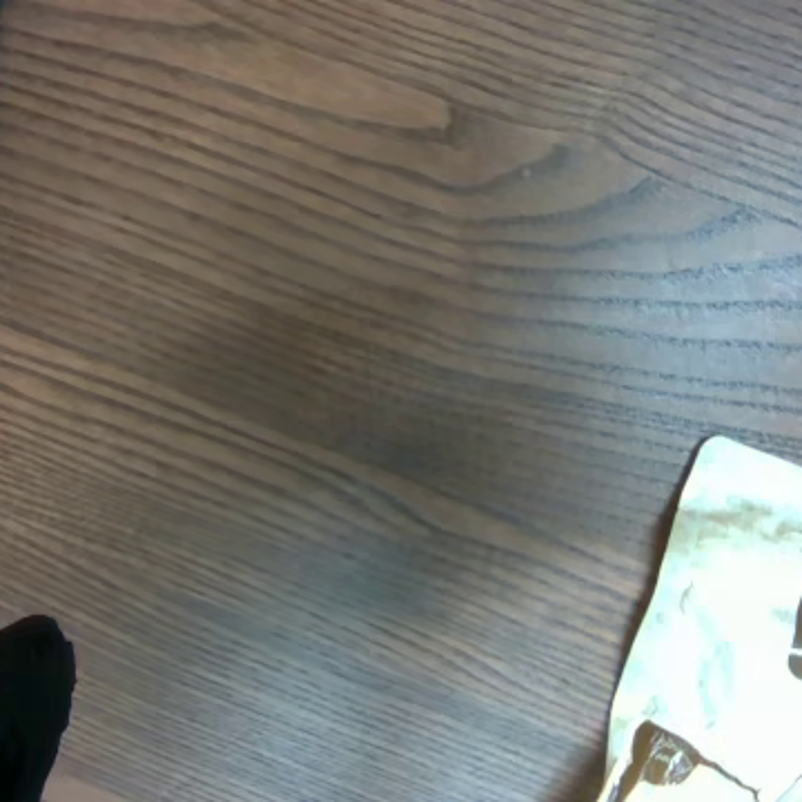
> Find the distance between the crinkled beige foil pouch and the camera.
245 millimetres.
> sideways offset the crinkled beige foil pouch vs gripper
Right 121 millimetres.
